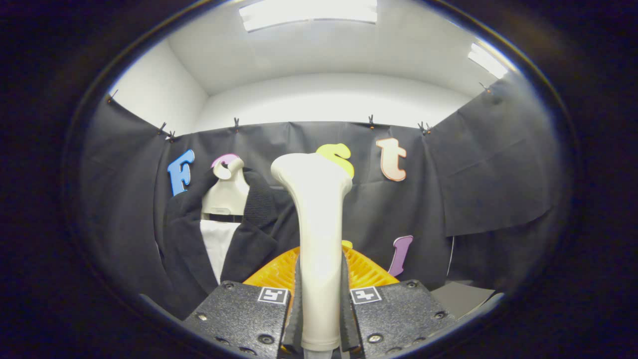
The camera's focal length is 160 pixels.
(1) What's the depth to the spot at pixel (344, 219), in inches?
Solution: approximately 27.4 in
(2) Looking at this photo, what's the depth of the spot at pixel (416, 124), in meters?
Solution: approximately 0.943 m
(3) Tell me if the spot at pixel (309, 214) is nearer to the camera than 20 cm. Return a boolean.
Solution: true
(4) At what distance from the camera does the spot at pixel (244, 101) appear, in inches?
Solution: approximately 48.2 in
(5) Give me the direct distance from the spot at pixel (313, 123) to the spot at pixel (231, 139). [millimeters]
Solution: approximately 491 mm
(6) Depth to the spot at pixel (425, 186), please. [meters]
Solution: approximately 0.754 m
